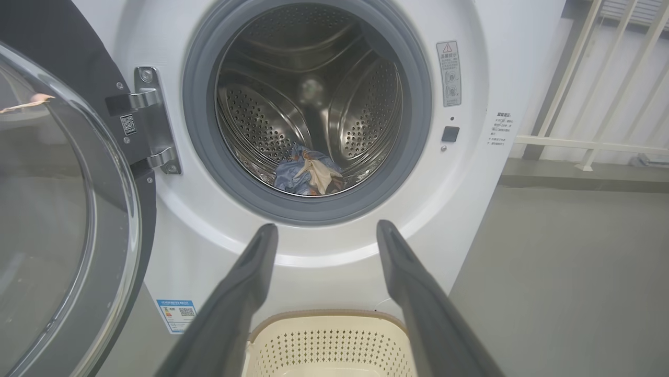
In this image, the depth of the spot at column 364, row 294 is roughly 20.2 inches.
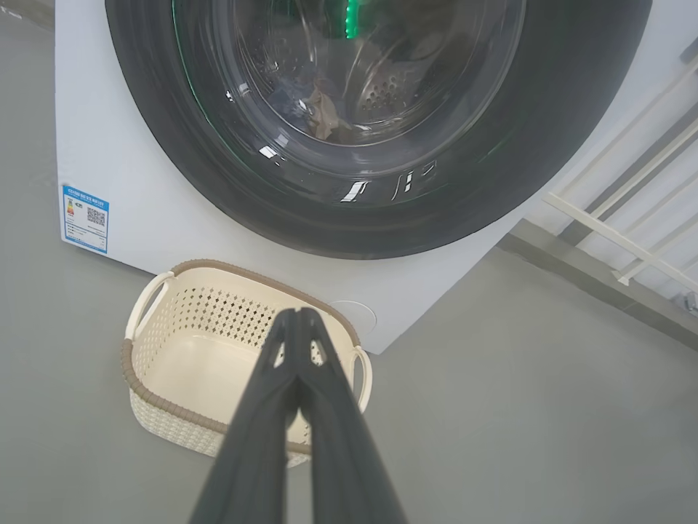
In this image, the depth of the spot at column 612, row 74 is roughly 13.4 inches.
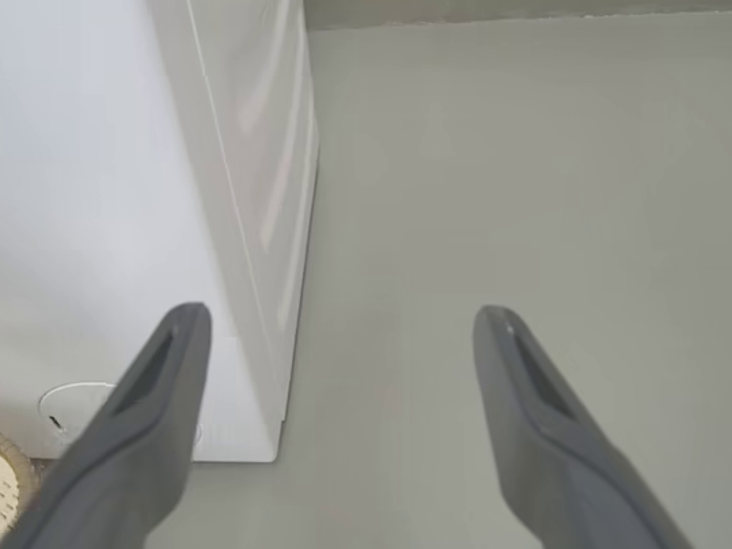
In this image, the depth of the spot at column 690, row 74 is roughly 36.9 inches.
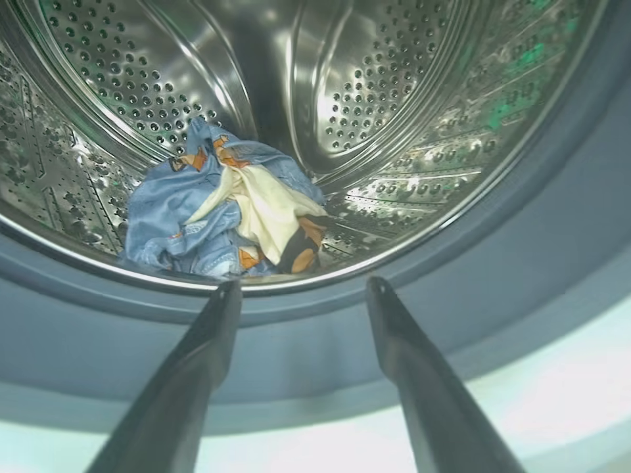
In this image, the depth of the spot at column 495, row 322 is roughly 4.9 inches.
